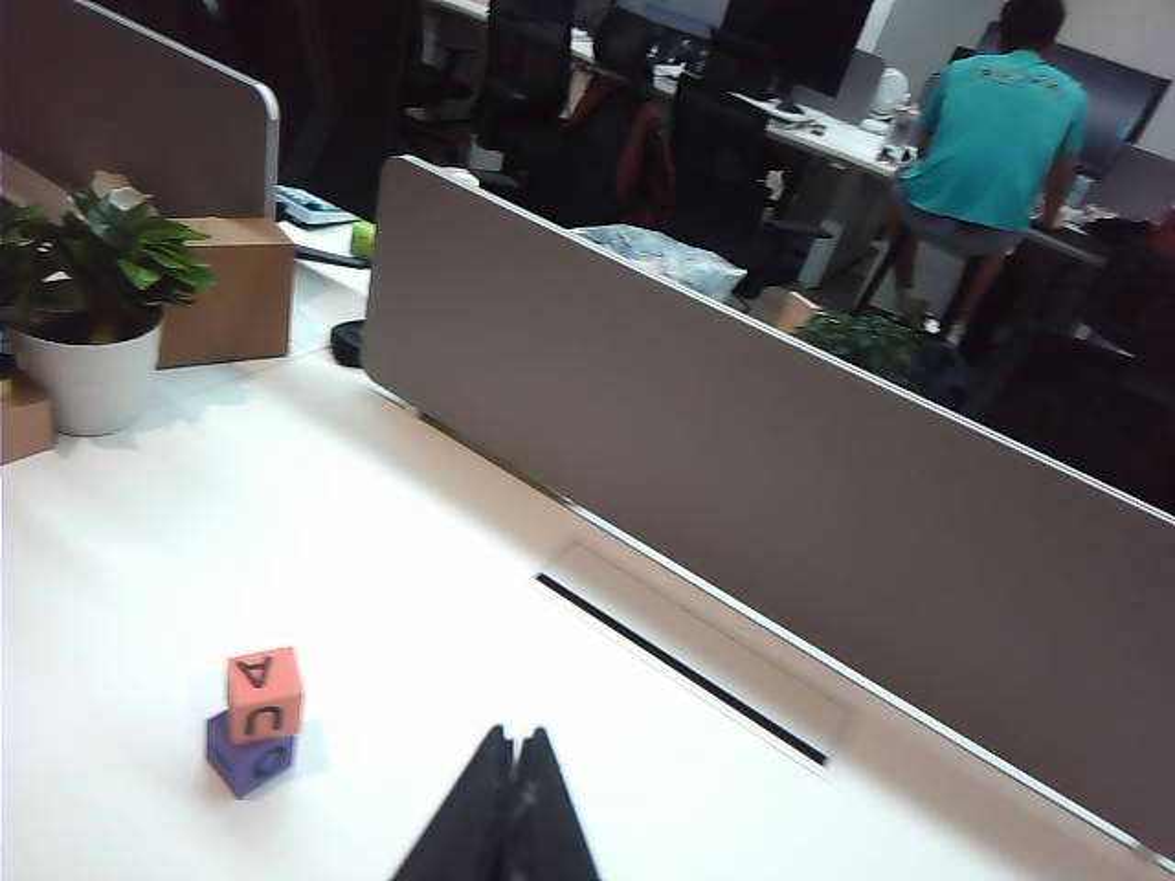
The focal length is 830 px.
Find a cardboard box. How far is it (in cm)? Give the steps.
Position in the image: (230, 292)
Opposite edges: (224, 360), (232, 219)
Apparent size = sqrt((232 - 224)^2 + (360 - 219)^2) = 141 px
Real size: about 18.9 cm
Depth = focal length * real size / apparent size = 830 * 18.9 / 141 = 111.3 cm
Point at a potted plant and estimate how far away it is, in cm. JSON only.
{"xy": [92, 303], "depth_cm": 91.1}
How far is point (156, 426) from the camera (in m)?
1.016
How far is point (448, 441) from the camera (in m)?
1.139
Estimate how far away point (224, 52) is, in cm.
131.5
